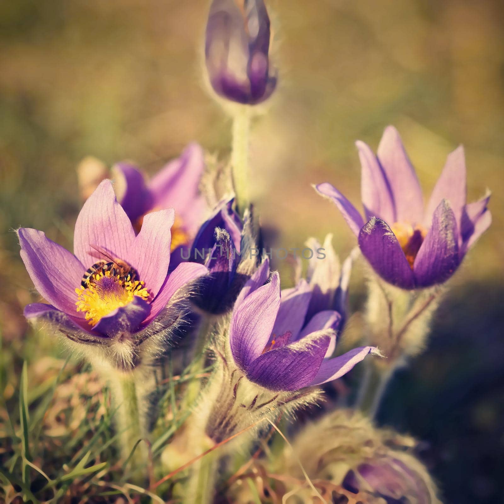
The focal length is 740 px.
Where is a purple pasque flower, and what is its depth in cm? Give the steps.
Position in the image: (105, 271)
Opposite edges: (34, 283), (203, 266)
Size in pixels = √((203 - 34)² + (283 - 266)²) = 170 px
True size ≈ 4.2 cm
Depth = focal length × true size / size in pixels = 740 × 4.2 / 170 = 18.3 cm
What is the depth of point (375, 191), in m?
0.21
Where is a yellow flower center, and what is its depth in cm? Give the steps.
Position in the image: (107, 291)
Opposite edges: (76, 304), (140, 281)
Size in pixels = √((140 - 76)² + (304 - 281)²) = 68 px
True size ≈ 1.7 cm
Depth = focal length × true size / size in pixels = 740 × 1.7 / 68 = 18.5 cm
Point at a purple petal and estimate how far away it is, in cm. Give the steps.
Position in the image: (254, 322)
Opposite edges: (237, 364), (276, 272)
Size in pixels = √((276 - 237)² + (364 - 272)²) = 100 px
True size ≈ 2.3 cm
Depth = focal length × true size / size in pixels = 740 × 2.3 / 100 = 17.0 cm
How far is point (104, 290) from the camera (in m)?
0.18
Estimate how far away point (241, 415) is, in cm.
18.6
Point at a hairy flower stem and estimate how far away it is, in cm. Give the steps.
Position in the image: (241, 157)
Opposite edges: (241, 106), (242, 216)
Size in pixels = √((242 - 241)² + (216 - 106)²) = 110 px
True size ≈ 3.2 cm
Depth = focal length × true size / size in pixels = 740 × 3.2 / 110 = 21.5 cm
